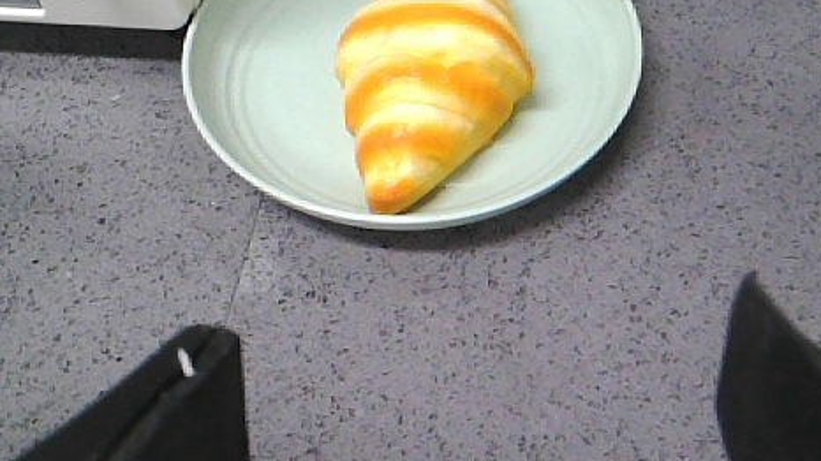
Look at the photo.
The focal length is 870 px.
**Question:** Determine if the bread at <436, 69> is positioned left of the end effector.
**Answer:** Yep.

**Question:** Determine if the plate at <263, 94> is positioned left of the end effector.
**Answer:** Yep.

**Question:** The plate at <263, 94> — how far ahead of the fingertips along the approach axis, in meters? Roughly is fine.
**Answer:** Roughly 0.27 meters.

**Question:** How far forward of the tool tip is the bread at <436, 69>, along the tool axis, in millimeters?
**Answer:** Roughly 229 millimeters.

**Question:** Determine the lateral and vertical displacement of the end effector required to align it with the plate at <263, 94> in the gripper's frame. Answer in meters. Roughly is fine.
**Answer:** Left: 0.09 meters and down: 0.04 meters.

